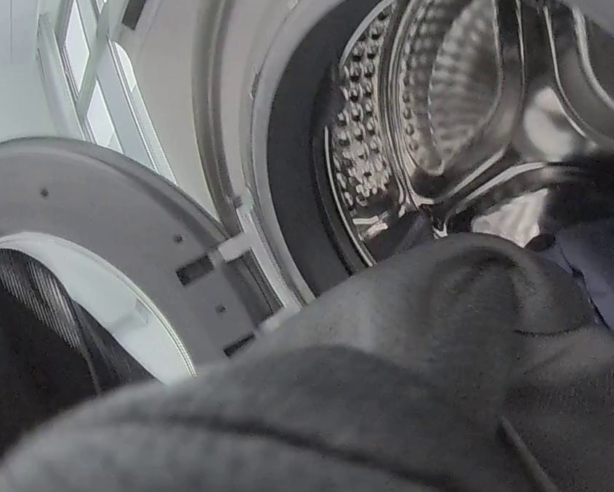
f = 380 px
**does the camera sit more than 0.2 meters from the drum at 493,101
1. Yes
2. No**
1

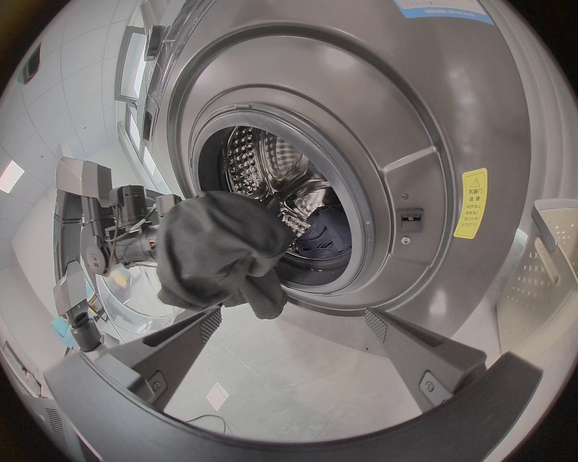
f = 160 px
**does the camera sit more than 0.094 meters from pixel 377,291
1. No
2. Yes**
2

